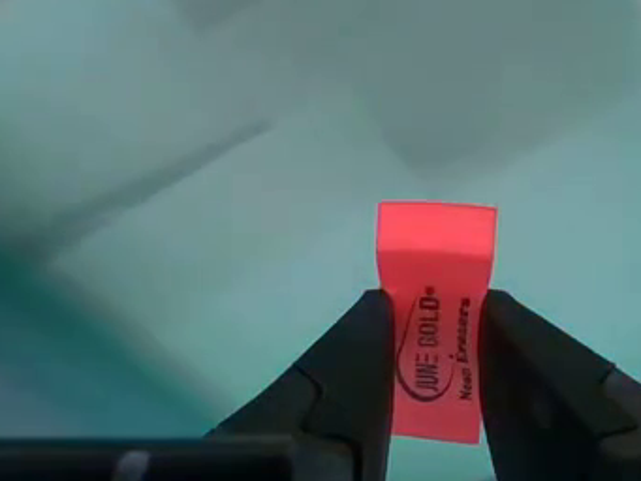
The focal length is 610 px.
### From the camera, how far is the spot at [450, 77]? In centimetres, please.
About 15.0 centimetres

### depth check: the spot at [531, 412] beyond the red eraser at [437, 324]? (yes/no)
No

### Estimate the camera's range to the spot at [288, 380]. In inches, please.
About 2.9 inches

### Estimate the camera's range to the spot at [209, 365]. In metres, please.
About 0.212 metres

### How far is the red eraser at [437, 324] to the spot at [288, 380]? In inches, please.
About 1.5 inches

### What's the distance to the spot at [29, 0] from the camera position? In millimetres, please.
About 139 millimetres

